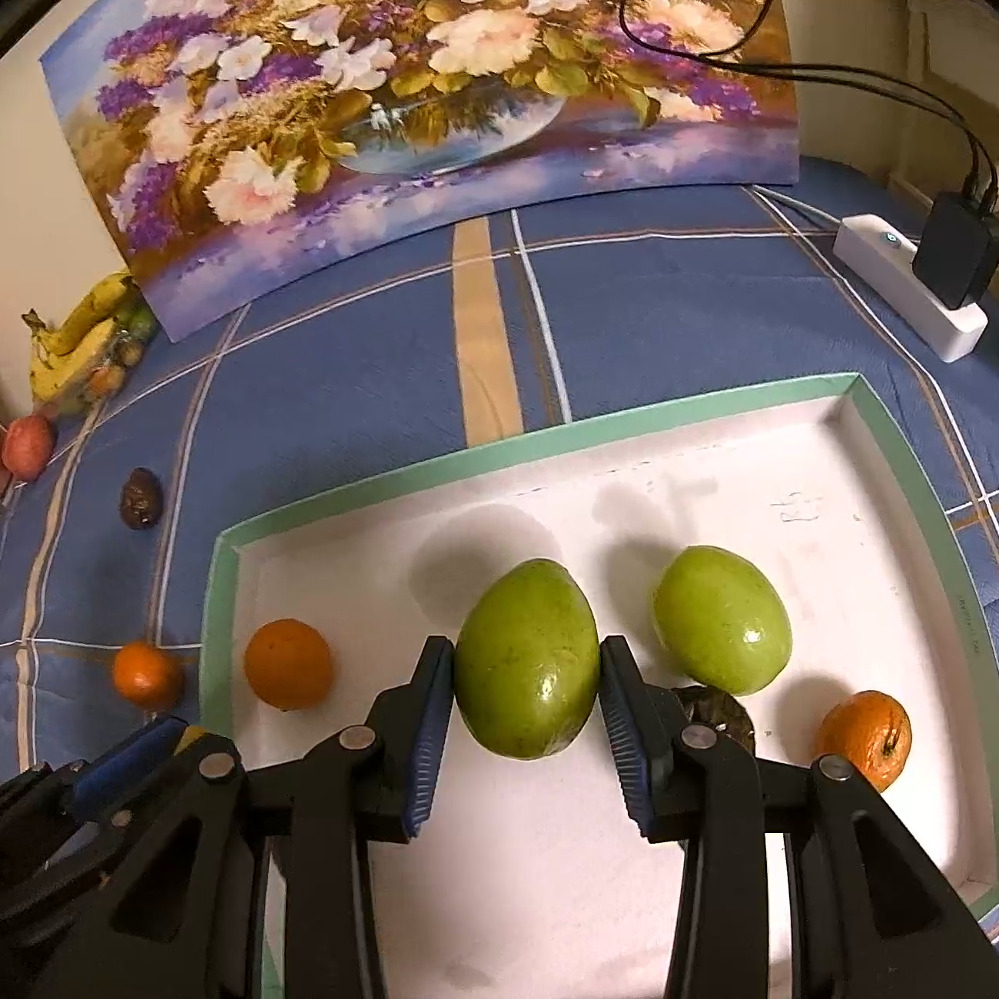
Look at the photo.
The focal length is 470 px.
Taking the white tray at (529, 886) as the starting point, is the dark wrinkled fruit at (141, 504) up or down in the frame?
up
In the picture, would the brown fruit at (286, 660) be moved right or left to get to the green fruit at (525, 650)?
right
Is the dark wrinkled fruit at (141, 504) positioned on the right or on the left of the green fruit at (525, 650), as seen in the image?
left
Going by the photo, to move the white tray at (529, 886) to where the brown fruit at (286, 660) is, would you go right or left?
left
To put the brown fruit at (286, 660) at the dark wrinkled fruit at (141, 504), which way in the frame must it move? Answer with up or down.
up
